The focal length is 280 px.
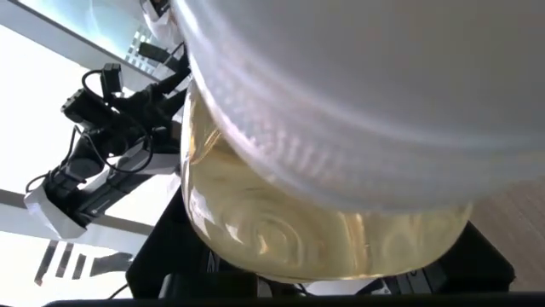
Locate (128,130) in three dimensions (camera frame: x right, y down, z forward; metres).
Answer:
(-0.244, -0.037, 0.471)

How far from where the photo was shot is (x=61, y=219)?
20.52 inches

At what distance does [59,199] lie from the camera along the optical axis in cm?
51.2

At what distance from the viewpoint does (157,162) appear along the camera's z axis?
49.1 centimetres

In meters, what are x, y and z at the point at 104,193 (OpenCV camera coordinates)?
(-0.313, 0.076, 0.518)

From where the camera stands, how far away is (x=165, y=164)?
1.631 feet

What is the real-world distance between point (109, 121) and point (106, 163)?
0.236 ft

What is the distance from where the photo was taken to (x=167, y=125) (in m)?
0.485

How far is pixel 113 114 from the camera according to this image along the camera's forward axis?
45.9 cm

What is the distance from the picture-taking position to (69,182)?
1.641ft

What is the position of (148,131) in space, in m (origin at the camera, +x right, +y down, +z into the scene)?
(-0.212, -0.036, 0.478)

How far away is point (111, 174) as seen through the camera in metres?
0.506

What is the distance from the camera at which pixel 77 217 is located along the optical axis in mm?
536
